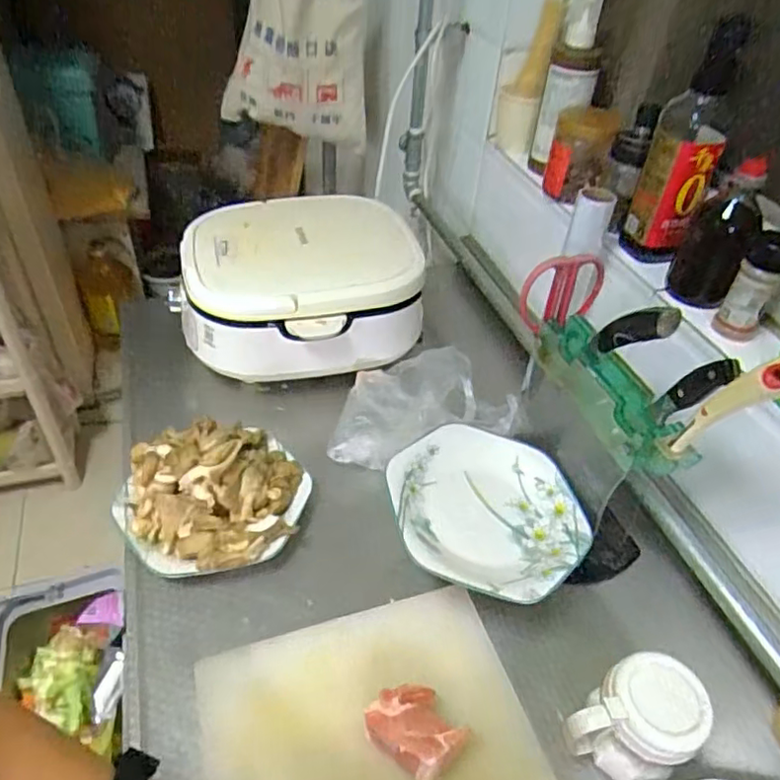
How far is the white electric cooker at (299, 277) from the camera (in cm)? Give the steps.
Edges: (172, 306), (423, 306)
Physical span ≈ 35.4 cm
Span in the image = 423 - 172 = 251 px
Focal length ≈ 620 px
Distance = focal length × physical span / span in the image = 620 × 35.4 / 251 = 87.4 cm
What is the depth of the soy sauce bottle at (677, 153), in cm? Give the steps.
Edges: (733, 14), (650, 262)
Physical span ≈ 28.0 cm
Span in the image = √((733 - 650)² + (262 - 14)²) = 262 px
Distance = focal length × physical span / span in the image = 620 × 28.0 / 262 = 66.3 cm
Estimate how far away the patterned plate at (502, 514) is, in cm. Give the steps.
Edges: (393, 513), (586, 513)
Physical span ≈ 19.7 cm
Span in the image = 586 - 393 = 193 px
Distance = focal length × physical span / span in the image = 620 × 19.7 / 193 = 63.3 cm
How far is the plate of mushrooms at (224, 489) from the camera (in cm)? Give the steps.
Edges: (117, 497), (310, 497)
Physical span ≈ 21.0 cm
Span in the image = 310 - 117 = 193 px
Distance = focal length × physical span / span in the image = 620 × 21.0 / 193 = 67.5 cm
